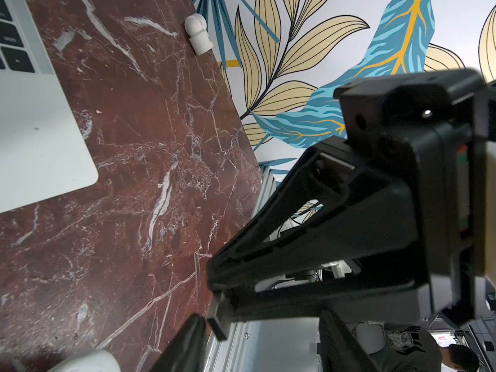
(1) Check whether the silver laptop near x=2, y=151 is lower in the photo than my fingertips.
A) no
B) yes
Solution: A) no
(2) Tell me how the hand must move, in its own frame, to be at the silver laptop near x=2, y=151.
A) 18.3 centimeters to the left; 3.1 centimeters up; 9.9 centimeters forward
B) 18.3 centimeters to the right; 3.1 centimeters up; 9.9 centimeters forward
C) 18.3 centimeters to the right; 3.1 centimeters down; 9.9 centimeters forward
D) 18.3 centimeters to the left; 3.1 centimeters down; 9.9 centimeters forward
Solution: A) 18.3 centimeters to the left; 3.1 centimeters up; 9.9 centimeters forward
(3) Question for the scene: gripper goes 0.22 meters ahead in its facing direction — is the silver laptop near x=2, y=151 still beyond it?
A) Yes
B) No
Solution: B) No
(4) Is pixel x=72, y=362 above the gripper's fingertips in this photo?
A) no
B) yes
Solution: A) no
